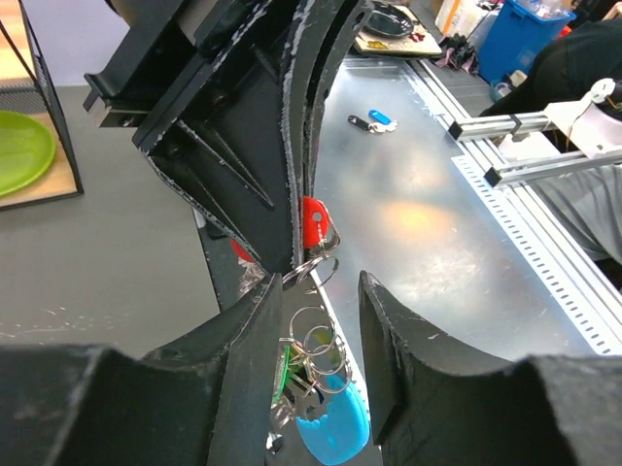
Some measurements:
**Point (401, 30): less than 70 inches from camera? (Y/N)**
Y

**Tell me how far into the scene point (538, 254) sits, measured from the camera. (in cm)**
It's about 61.0 centimeters away.

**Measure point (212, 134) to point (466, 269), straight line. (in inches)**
I get 19.3 inches.

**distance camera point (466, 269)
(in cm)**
55.6 centimeters from the camera.

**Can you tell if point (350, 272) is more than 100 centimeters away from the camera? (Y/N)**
N

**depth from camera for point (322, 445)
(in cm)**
That's 19.8 centimeters.

